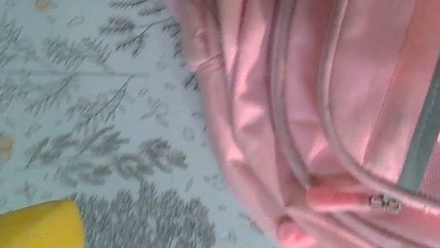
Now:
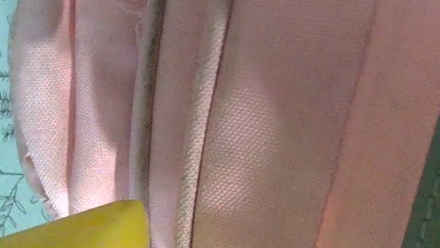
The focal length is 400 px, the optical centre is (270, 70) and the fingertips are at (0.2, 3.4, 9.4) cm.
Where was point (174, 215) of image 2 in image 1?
[324, 34]
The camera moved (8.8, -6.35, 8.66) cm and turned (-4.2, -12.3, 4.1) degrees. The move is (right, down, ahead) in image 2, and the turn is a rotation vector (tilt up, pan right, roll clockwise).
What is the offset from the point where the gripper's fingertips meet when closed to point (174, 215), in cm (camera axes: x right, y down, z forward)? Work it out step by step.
In image 1: (324, 34)
Lens distortion: small
Without the rotation = (324, 34) rotated by (4.2, 12.3, -4.1) degrees = (412, -6)
Shift in x = 412 - 174 = 238 px
Pixels from centre = 412 - 270 = 142 px
Depth = (focal length · move right - pixels from centre · move ahead) / shift = (400 · 8.8 - 142 · 8.66) / 238 = (3520 - 1229.72) / 238 = 2290.28 / 238 = 9.6 cm
Right of the camera = (x - centre x) · depth / focal length = (174 - 270) · 9.6 / 400 = -2.3 cm
Down from the camera = (y - centre y) · depth / focal length = (215 - 70) · 9.6 / 400 = 3.5 cm
Offset = (right, down, depth) - fingertips = (-2.3, 3.5, 9.6) - (0.2, 3.4, 9.4) = (-2.5, 0.1, 0.2) cm
Is that point where the fingertips would close? maybe
